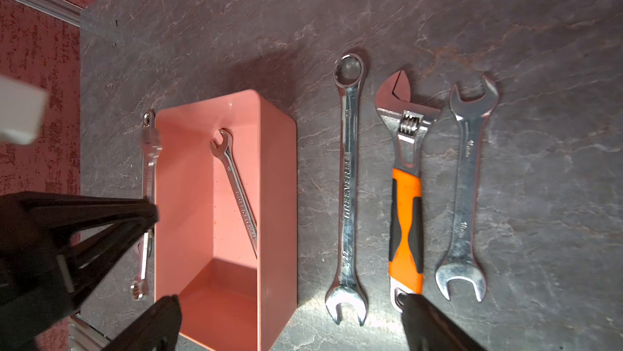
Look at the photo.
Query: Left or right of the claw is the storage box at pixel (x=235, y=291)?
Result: Confirmed: left.
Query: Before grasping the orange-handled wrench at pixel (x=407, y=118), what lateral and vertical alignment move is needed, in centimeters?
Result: The offset is 10.8 centimetres right and 3.1 centimetres up.
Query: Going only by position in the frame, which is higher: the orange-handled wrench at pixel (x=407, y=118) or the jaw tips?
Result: In the frame, the orange-handled wrench at pixel (x=407, y=118) appears higher than the jaw tips.
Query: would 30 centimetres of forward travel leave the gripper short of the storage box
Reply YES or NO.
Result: NO
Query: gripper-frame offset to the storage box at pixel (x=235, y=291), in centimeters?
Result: In the end effector's frame, the offset from the fingertips to the storage box at pixel (x=235, y=291) is 7.3 centimetres left, 19.6 centimetres down and 16.7 centimetres forward.
